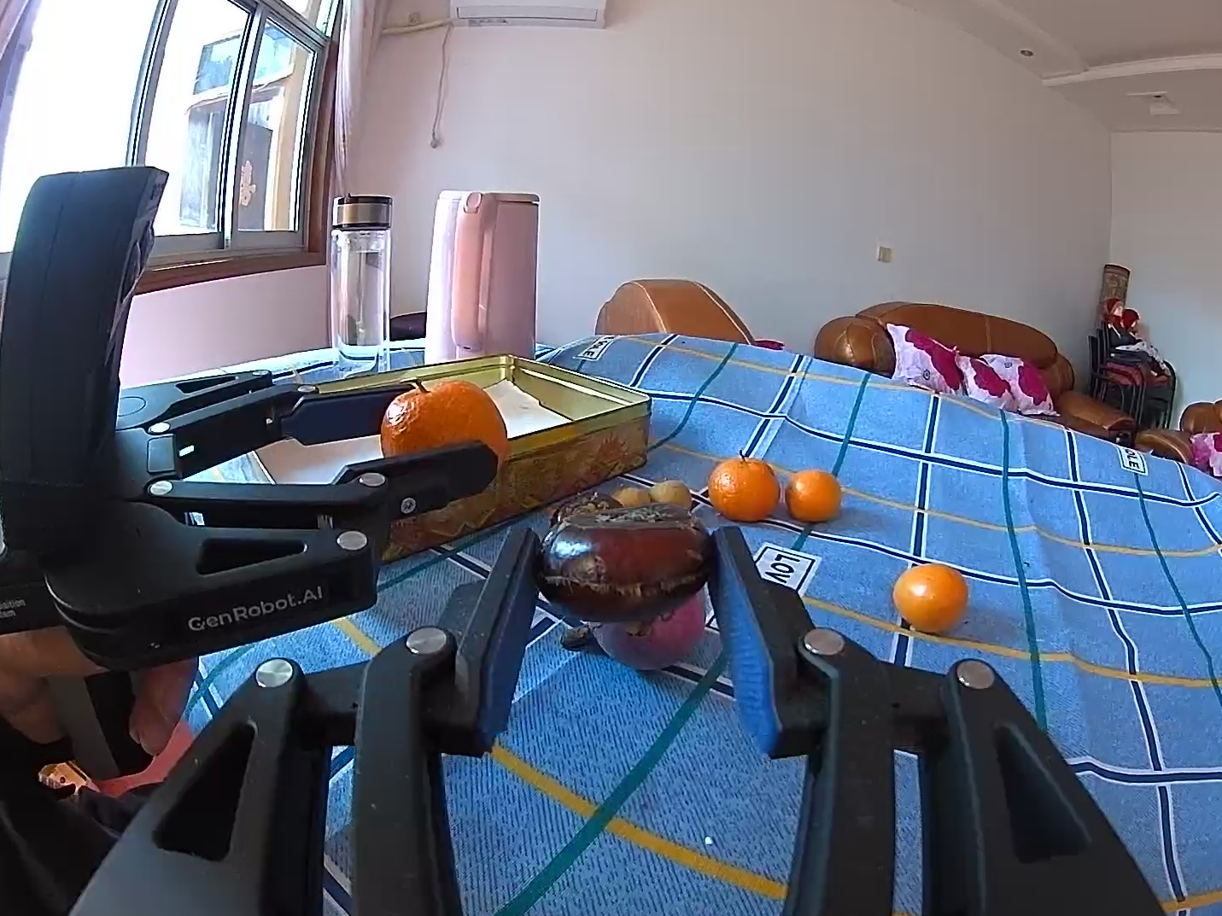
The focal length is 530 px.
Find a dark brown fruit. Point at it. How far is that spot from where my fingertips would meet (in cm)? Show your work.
Where the fingertips would meet: pixel (624, 549), depth ≈ 12.9 cm
Dark brown fruit: pixel (624, 560), depth ≈ 10.3 cm
Forward = object depth - fingertip depth = 10.3 - 12.9 = -2.6 cm
Right of the fingertips ≈ 0.0 cm
Down from the fingertips ≈ -0.5 cm
Distance = sqrt(forward^2 + right^2 + down^2) = sqrt((-2.6)^2 + 0.0^2 + (-0.5)^2) = 2.6 cm
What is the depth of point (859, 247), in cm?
267.3
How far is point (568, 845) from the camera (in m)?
0.12
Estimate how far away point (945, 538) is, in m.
0.31
